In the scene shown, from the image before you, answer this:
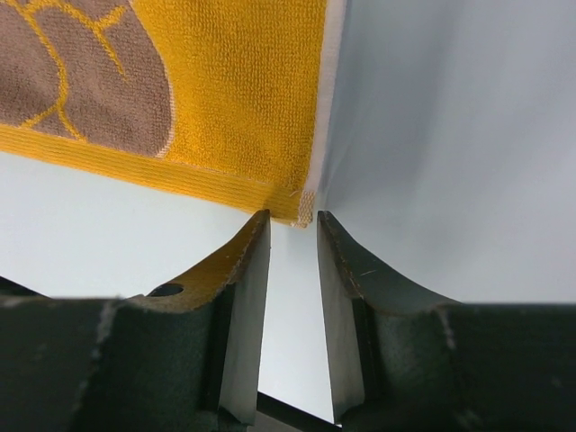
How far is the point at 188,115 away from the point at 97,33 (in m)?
0.050

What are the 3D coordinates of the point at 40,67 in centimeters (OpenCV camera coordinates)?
(-12.1, -6.7, 16.4)

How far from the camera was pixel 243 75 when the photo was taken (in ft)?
0.445

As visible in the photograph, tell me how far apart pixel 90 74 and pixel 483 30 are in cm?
16.5

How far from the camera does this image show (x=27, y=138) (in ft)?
0.627

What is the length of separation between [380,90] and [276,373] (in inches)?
7.08

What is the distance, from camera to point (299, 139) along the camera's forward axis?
0.472 feet

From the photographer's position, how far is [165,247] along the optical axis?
0.207m

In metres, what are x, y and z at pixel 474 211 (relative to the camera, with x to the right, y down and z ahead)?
(0.077, 0.003, 0.139)

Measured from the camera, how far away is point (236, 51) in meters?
0.132

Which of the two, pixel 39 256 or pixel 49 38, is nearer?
pixel 49 38

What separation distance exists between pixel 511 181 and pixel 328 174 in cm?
7.3

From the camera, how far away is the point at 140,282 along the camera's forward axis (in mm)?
228

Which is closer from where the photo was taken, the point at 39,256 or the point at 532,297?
the point at 532,297

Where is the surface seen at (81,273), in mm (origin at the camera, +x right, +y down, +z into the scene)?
(-153, 50, 248)

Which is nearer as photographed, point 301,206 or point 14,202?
point 301,206

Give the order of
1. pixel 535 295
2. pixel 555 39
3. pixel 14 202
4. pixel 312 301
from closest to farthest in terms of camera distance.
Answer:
pixel 555 39 → pixel 535 295 → pixel 312 301 → pixel 14 202

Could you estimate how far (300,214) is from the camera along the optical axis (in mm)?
159

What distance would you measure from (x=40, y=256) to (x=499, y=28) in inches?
12.55

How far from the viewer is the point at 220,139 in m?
0.154

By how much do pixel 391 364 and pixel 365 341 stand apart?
0.038 feet

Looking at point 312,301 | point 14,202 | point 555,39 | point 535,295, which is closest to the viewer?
point 555,39

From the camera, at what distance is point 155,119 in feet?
0.519
